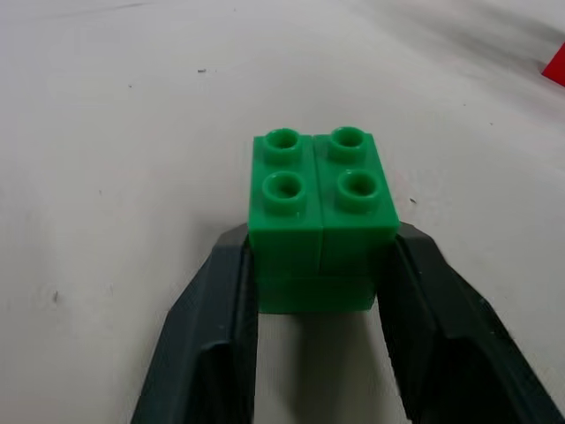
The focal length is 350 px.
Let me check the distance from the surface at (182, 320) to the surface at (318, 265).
About 1.3 in

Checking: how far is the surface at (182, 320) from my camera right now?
About 2.6 in

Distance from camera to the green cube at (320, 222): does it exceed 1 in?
Yes

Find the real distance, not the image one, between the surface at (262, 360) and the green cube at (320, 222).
About 1.5 in

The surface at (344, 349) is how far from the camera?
About 3.5 in

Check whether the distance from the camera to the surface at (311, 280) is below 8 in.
Yes

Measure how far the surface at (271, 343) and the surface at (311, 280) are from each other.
About 0.7 in

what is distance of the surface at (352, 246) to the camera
About 3.0 in

